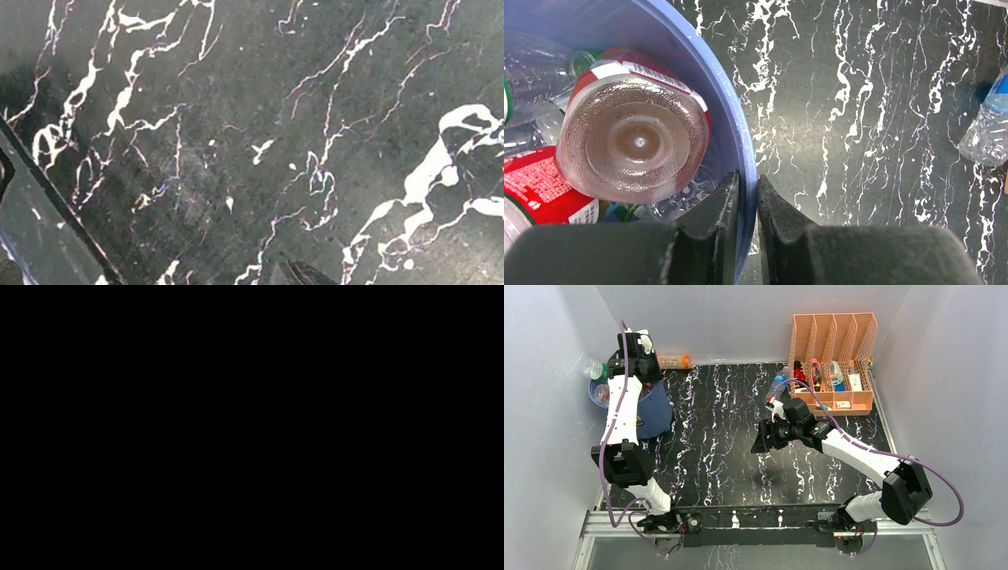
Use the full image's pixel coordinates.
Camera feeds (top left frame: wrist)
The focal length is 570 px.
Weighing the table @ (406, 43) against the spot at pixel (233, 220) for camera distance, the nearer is the table @ (406, 43).
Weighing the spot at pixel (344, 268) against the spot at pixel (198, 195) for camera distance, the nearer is the spot at pixel (344, 268).
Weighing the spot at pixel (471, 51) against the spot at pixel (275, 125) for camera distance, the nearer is the spot at pixel (471, 51).
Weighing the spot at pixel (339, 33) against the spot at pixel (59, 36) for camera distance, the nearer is the spot at pixel (339, 33).
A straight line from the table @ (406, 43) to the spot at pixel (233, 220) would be 12.3 cm long.
